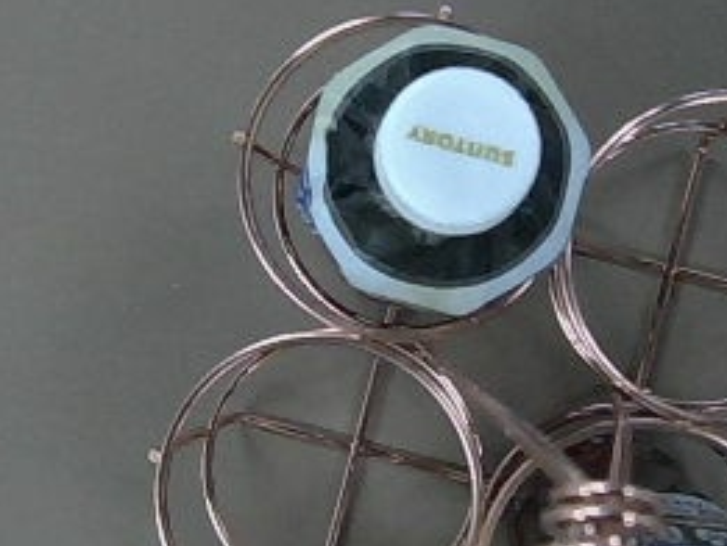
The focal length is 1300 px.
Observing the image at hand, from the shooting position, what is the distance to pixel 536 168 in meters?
0.30

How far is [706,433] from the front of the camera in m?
0.43

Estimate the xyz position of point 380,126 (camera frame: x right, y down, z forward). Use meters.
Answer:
(0.004, -0.034, 0.303)

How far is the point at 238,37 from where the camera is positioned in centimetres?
45.0

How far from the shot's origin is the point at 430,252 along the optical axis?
1.027 feet

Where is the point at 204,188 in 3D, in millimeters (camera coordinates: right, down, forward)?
(-55, -30, 449)

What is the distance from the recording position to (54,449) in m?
0.45

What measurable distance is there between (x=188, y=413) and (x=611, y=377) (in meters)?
0.14

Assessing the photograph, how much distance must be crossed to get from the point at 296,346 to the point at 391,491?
0.06 meters

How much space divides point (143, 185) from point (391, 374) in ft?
0.36

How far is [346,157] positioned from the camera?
1.029 feet

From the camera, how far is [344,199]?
31.3 cm

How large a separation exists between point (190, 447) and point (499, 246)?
0.578 feet

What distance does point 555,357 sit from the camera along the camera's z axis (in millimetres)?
440

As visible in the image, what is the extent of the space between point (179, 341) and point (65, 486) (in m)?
0.06

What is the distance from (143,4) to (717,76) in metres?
0.20

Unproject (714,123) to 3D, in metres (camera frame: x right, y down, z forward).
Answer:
(0.118, -0.050, 0.438)

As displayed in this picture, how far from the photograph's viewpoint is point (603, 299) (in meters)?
0.44
